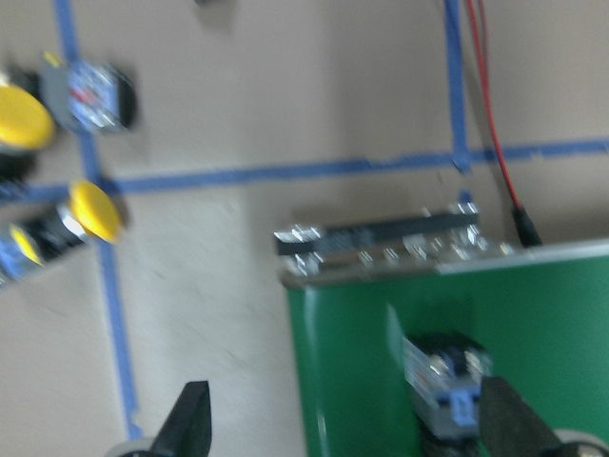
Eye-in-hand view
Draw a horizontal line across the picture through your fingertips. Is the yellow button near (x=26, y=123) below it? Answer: No.
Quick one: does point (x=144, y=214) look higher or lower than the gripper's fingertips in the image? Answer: Higher.
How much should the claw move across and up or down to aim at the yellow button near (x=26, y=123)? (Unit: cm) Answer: left: 16.0 / up: 10.5
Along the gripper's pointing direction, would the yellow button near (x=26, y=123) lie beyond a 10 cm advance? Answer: No.
